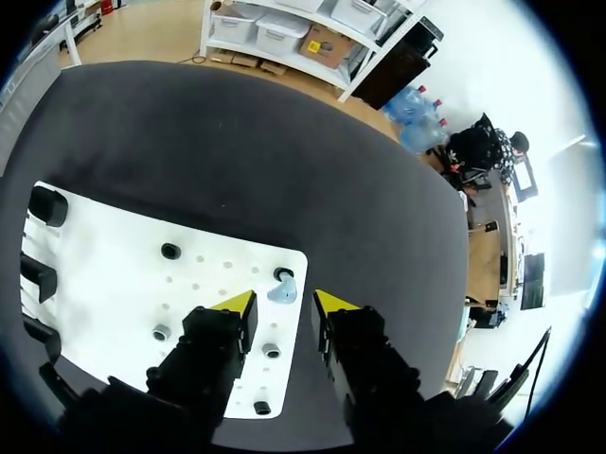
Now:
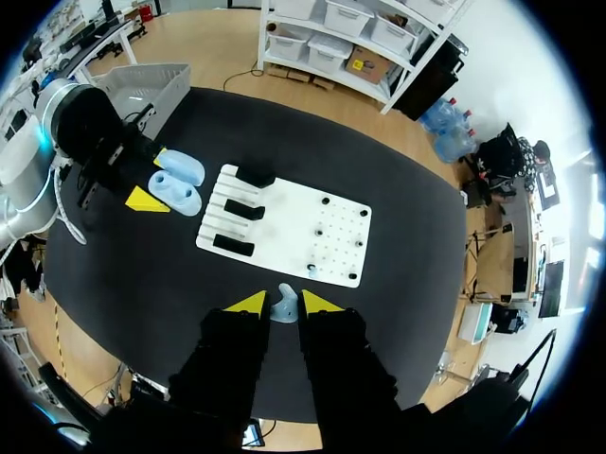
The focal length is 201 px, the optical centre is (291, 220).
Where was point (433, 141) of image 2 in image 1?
[398, 132]
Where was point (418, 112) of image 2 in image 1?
[382, 100]
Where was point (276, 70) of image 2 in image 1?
[219, 55]
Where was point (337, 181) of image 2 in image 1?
[216, 188]
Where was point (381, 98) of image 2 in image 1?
[339, 84]
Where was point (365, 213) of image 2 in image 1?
[285, 272]
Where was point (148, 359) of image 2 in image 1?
out of view
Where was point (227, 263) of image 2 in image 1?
out of view
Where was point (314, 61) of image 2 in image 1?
[263, 43]
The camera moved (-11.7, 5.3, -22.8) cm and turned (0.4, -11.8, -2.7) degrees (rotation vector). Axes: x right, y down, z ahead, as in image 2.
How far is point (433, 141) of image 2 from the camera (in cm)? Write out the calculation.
Same point in image 1: (398, 132)
Lens distortion: too large to triangulate
Depth: about 148.4 cm
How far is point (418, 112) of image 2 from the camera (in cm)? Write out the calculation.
Same point in image 1: (382, 100)
Lens distortion: too large to triangulate
Depth: about 136.5 cm
